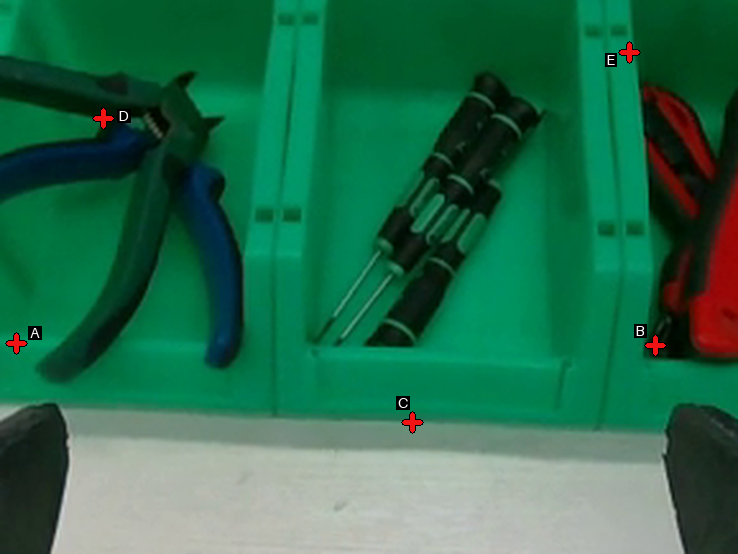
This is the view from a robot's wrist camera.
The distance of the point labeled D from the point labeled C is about 0.171m.
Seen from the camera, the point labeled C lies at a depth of 0.400m.
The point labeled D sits 0.396m from the camera.
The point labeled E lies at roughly 0.385m from the camera.
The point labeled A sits 0.364m from the camera.
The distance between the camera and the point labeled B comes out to 0.379m.
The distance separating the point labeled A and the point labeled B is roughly 0.236m.
